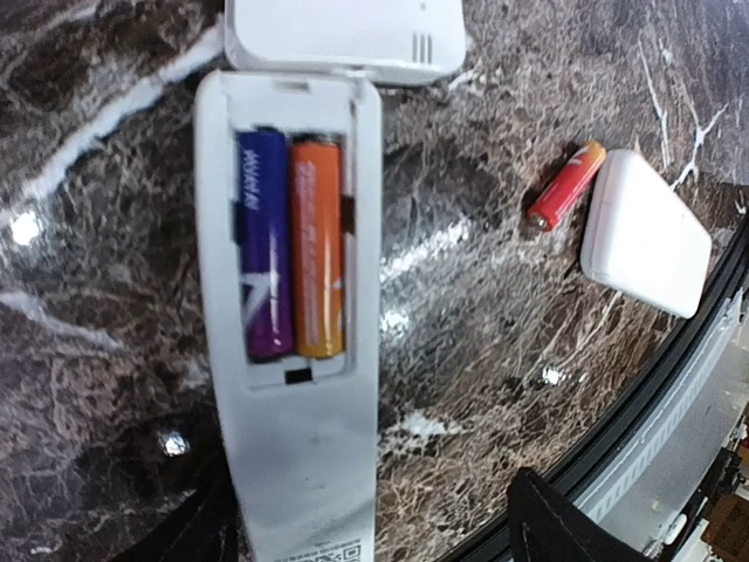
Q1. If you rotated the image a half turn, which side of the purple battery near (263,146) would the red-orange battery near (570,184) be on, left or right?
A1. Left.

Q2. Towing the purple battery near (263,146) and the red-orange battery near (570,184) away from the lens together, is the red-orange battery near (570,184) the trailing one?
A2. No.

Q3. Would denying that the purple battery near (263,146) is to the right of the red-orange battery near (570,184) be a mistake?
A3. No.

Q4. If the only one of the red-orange battery near (570,184) and the purple battery near (263,146) left unmoved is the one nearest the lens, is the red-orange battery near (570,184) left unmoved?
A4. No.

